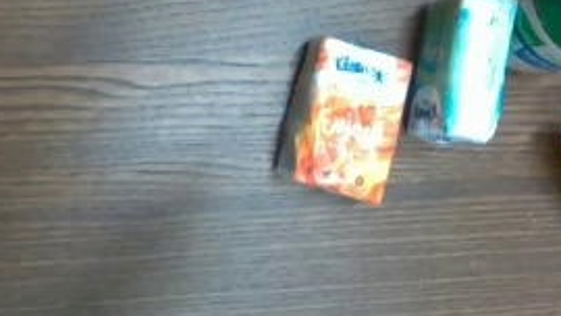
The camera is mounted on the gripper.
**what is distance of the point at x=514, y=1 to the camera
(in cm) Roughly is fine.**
33 centimeters

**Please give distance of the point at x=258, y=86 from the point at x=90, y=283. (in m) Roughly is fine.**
0.13 meters

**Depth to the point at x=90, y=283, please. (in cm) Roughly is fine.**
34 centimeters

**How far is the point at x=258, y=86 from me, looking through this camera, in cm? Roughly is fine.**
36 centimeters

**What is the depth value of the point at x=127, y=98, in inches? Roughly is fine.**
13 inches

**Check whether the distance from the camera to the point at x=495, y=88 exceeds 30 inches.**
no

